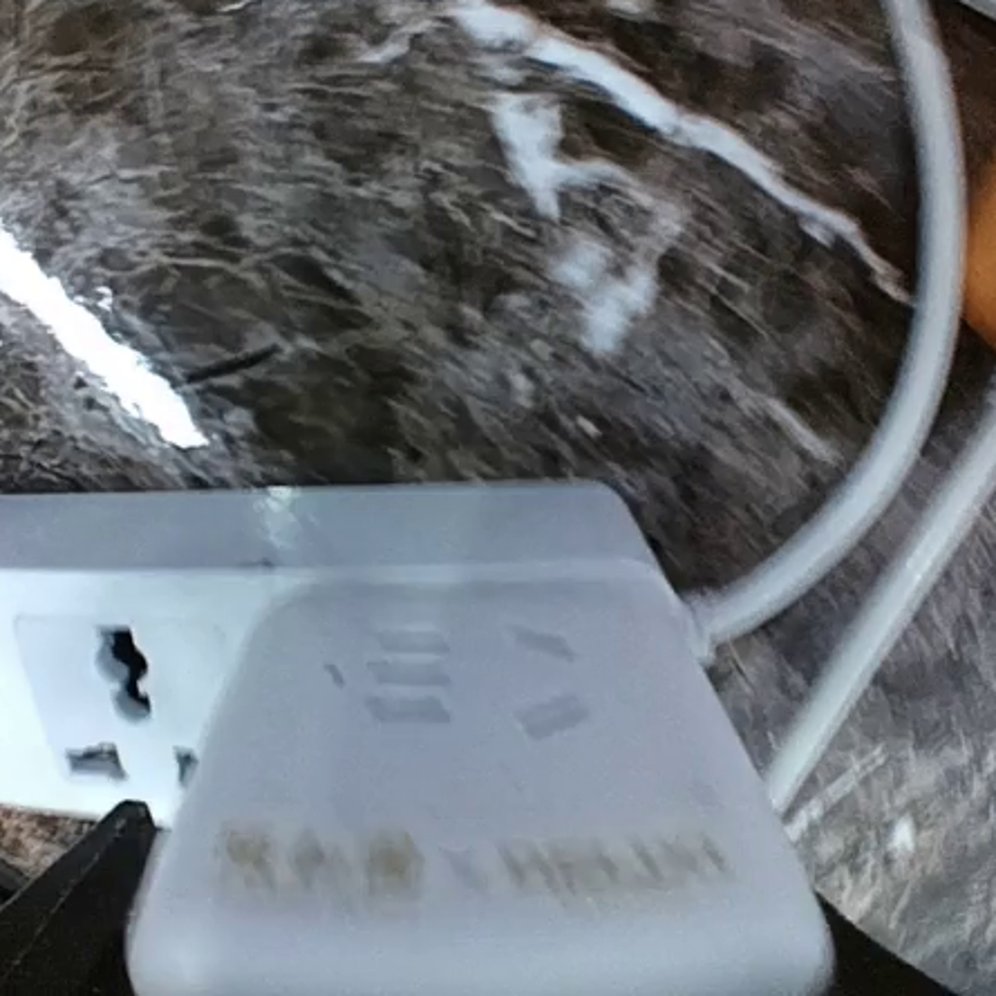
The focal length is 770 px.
Q: What move in the plane normal to the approach direction makes the tool tip face the white power strip seen at (16, 650) head-on, in cm?
A: Move 6.2 cm left and 1.7 cm up to align with the white power strip seen at (16, 650).
Q: Tell me the along-axis distance from the gripper's tips to the white power strip seen at (16, 650). In cm, please.
A: 1.8 cm.
